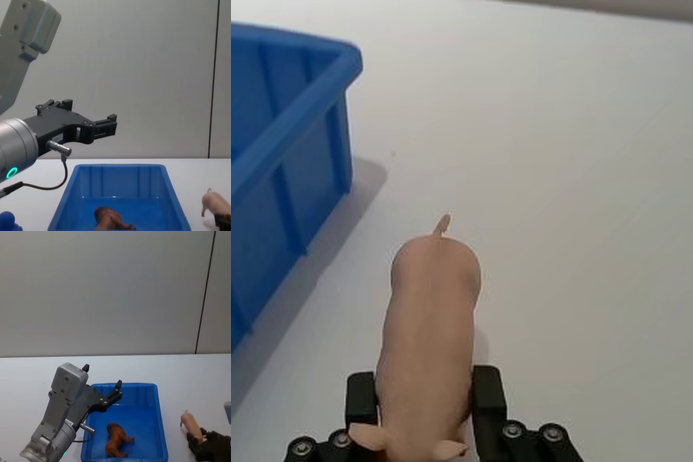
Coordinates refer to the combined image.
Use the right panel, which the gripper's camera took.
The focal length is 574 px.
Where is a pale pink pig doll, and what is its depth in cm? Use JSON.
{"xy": [432, 314], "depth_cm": 17.2}
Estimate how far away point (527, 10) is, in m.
0.439
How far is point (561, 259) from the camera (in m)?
0.263
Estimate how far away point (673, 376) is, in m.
0.218
